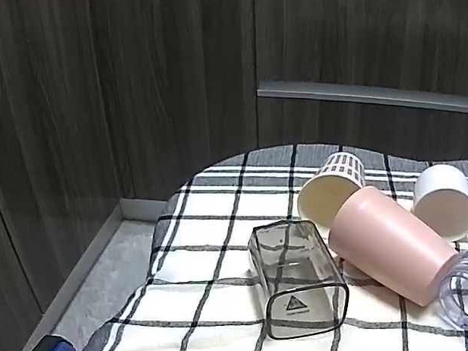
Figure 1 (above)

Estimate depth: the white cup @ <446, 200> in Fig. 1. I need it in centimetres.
45.0
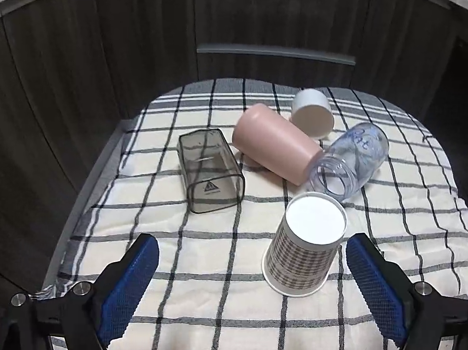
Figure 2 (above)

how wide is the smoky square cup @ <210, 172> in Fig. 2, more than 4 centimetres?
yes
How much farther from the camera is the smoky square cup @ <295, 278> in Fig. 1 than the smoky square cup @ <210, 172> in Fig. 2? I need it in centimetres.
8.4
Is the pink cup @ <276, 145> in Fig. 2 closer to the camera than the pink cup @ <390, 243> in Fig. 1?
yes
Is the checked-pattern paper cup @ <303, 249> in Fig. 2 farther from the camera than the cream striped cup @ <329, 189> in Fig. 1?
no
